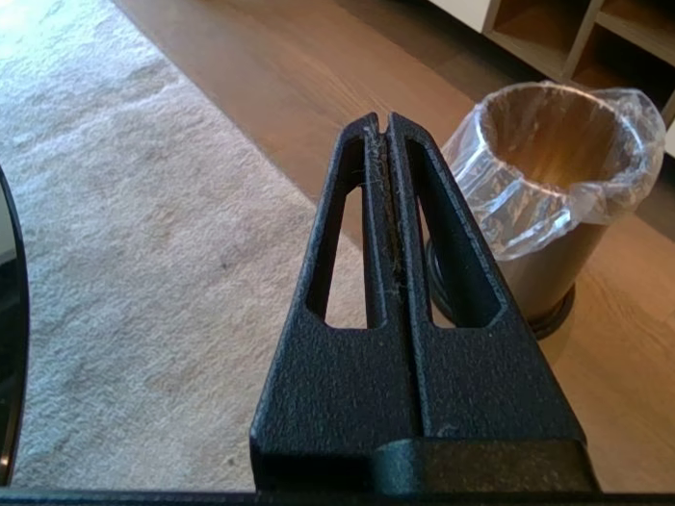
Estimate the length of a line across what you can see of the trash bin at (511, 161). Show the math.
Real size ≈ 19.9 cm
Endpoints: (459, 127), (607, 225)
Size in the image = √((607 − 459)² + (225 − 127)²) = 178 px
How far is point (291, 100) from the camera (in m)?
1.234
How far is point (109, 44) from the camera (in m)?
1.314
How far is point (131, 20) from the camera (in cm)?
138.2
